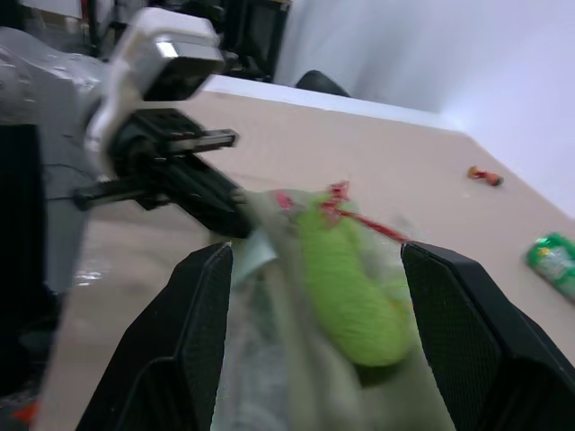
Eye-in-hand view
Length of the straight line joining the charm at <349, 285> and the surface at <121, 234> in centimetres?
26.0

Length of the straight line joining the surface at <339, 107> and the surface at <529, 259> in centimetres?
48.1

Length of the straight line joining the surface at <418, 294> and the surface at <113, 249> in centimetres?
29.6

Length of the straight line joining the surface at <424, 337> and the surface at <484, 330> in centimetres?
2.7

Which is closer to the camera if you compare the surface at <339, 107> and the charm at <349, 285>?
charm at <349, 285>

